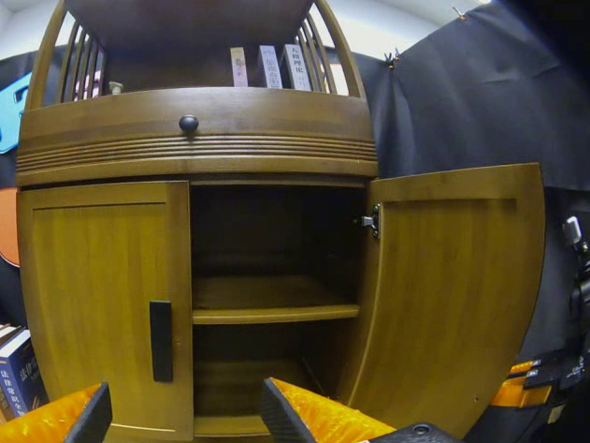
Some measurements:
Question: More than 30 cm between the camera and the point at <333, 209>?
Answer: yes

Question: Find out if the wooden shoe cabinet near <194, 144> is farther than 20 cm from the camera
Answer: yes

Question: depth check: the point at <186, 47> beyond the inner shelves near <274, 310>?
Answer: yes

